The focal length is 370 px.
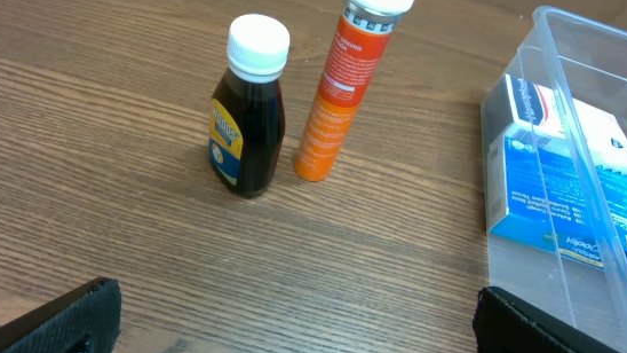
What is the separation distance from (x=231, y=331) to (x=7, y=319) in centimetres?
10.9

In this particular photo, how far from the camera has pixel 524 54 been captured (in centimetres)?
32.5

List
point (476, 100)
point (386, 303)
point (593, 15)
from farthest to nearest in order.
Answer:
point (593, 15) → point (476, 100) → point (386, 303)

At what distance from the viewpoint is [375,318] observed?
0.729 ft

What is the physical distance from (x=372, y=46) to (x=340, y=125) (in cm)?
5.6

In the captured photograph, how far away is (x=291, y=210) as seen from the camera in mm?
253

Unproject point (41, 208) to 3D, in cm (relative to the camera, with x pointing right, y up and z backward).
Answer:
(-16.1, -1.9, -21.1)

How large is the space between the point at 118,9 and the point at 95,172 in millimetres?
195

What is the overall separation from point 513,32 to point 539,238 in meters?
0.36

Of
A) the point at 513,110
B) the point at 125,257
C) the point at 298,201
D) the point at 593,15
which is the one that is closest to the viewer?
the point at 125,257

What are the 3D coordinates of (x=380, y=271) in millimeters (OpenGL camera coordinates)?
(43, -60, -242)

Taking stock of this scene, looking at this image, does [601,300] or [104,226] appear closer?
[104,226]

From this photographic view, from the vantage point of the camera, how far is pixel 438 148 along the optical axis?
329 millimetres

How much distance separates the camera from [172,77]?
30.3 centimetres

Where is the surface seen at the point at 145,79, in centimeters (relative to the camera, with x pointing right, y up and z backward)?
(-13.7, 7.9, -29.5)

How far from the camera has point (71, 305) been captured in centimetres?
7.4

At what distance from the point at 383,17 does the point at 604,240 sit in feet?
0.48

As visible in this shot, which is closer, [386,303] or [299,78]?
[386,303]

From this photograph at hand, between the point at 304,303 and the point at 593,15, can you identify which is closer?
the point at 304,303

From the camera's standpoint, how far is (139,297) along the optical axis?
19.6cm

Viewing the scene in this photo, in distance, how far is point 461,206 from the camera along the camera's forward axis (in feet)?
0.96

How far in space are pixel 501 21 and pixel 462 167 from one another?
32.3 cm

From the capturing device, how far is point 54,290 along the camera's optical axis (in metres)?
0.19
